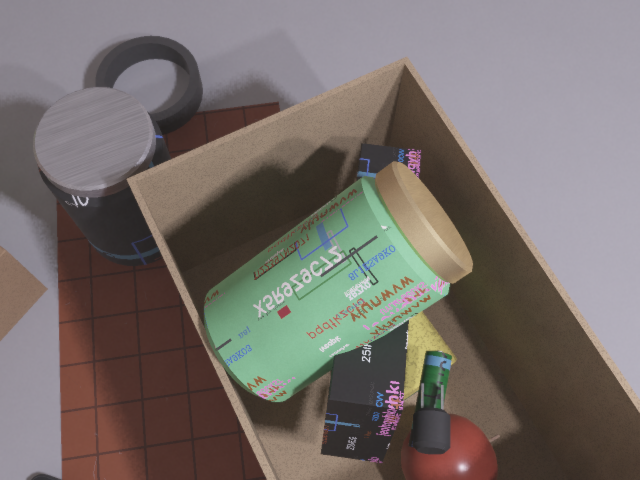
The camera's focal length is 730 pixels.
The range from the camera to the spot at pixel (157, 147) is 0.509 m.
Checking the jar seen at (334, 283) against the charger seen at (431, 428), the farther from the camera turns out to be the charger.
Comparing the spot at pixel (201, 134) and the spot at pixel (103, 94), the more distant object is the spot at pixel (201, 134).
